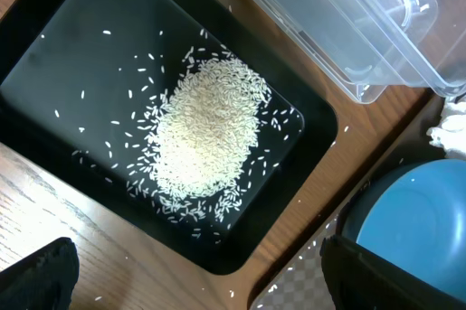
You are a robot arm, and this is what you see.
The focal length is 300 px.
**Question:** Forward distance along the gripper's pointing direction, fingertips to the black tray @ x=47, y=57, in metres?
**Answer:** Close to 0.183 metres.

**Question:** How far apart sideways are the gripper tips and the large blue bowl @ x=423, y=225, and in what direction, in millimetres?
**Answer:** Roughly 272 millimetres to the right for the large blue bowl @ x=423, y=225.

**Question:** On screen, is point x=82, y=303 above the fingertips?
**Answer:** No.

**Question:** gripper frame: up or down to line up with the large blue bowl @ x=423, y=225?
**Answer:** In the end effector's frame, the vertical direction toward the large blue bowl @ x=423, y=225 is down.

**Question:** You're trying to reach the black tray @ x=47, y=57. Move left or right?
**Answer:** Should be left.

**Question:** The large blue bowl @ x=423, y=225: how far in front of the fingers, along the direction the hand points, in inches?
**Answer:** About 8.0 inches along the axis.

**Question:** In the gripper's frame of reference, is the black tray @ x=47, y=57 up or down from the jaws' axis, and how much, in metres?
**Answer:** The up/down offset of the black tray @ x=47, y=57 from the tool axis, in the gripper frame, is 0.033 metres up.

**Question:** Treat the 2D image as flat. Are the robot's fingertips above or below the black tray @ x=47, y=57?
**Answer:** The robot's fingertips appear below the black tray @ x=47, y=57 in the 2D image.

